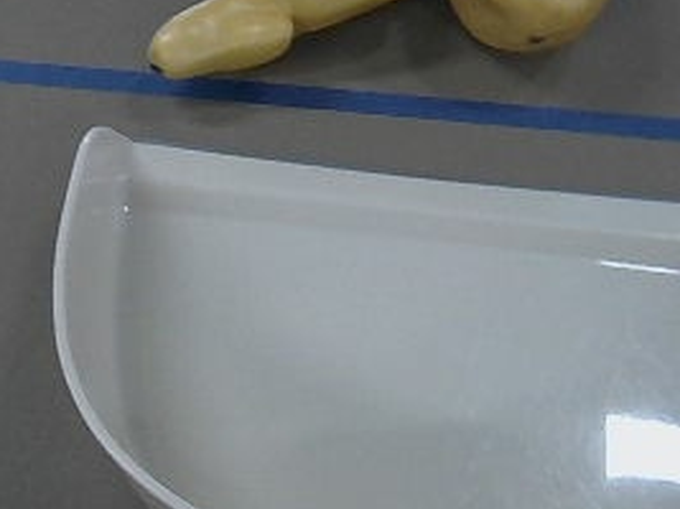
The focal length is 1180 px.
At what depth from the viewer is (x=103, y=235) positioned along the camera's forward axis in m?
0.375

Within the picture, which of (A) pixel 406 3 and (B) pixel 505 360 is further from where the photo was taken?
(A) pixel 406 3

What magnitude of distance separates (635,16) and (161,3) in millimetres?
174

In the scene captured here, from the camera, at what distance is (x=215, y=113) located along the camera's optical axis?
16.26 inches

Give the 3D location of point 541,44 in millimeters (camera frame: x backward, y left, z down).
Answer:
(-420, -69, -72)

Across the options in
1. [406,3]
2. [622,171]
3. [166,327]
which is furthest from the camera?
[406,3]

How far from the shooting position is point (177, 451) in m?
0.342

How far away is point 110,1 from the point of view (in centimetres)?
43.8

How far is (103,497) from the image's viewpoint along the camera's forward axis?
0.333 meters

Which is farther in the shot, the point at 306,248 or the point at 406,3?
the point at 406,3

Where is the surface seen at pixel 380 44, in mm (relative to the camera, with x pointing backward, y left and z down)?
(-435, -14, -75)

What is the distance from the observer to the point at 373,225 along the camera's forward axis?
0.387 meters

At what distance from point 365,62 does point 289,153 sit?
0.163ft

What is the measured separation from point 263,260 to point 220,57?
0.074 m

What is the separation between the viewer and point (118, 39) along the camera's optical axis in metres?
0.429

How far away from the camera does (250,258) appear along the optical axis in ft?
1.244

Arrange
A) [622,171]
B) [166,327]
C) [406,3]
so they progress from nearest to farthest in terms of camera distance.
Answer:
[166,327]
[622,171]
[406,3]

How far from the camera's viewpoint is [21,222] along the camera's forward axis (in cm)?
38.3

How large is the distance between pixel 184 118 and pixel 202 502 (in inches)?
5.59

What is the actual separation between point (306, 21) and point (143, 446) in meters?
0.161

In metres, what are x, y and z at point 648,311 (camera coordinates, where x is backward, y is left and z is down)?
(-0.378, -0.097, 0.018)

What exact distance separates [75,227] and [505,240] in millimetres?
137
